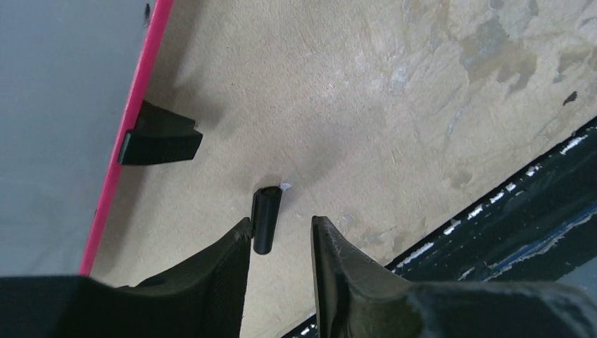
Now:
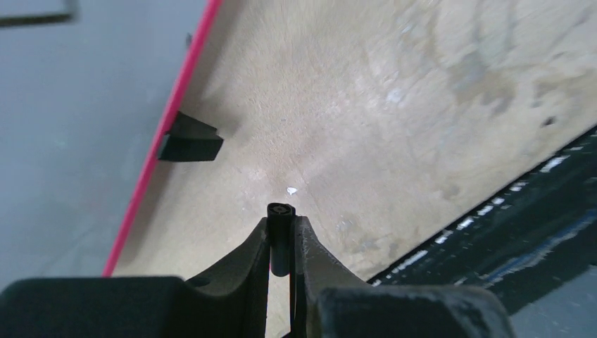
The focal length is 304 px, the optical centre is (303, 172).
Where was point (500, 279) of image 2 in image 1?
[509, 267]
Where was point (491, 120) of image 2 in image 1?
[507, 98]
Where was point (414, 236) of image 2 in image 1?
[420, 228]
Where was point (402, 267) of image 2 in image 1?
[407, 261]
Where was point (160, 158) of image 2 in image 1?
[122, 162]
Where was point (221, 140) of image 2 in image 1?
[200, 135]
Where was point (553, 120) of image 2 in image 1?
[575, 95]
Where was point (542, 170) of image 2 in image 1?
[559, 151]
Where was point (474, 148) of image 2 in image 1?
[488, 130]
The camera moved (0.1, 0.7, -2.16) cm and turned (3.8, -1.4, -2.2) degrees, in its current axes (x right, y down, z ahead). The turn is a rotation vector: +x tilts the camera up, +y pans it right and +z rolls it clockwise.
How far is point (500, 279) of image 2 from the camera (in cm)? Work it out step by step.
Match in image 1: (509, 267)
Lens distortion: small
With the camera's turn undone = (509, 267) rotated by (-3.8, 1.4, 2.2) degrees = (521, 300)
Parallax in x = 521 - 500 = 21 px
Pixels from centre = 521 - 303 = 218 px
Depth = (focal length × move right - pixels from centre × move ahead) / parallax = (304 × 0.1 - 218 × (-2.16)) / 21 = (30.4 - (-470.88)) / 21 = 501.28 / 21 = 23.9 cm
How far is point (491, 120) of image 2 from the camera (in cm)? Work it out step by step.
Match in image 1: (507, 98)
Lens distortion: small
With the camera's turn undone = (507, 98) rotated by (-3.8, 1.4, 2.2) degrees = (518, 126)
Parallax in x = 518 - 491 = 27 px
Pixels from centre = 518 - 303 = 215 px
Depth = (focal length × move right - pixels from centre × move ahead) / parallax = (304 × 0.1 - 215 × (-2.16)) / 27 = (30.4 - (-464.4)) / 27 = 494.8 / 27 = 18.3 cm
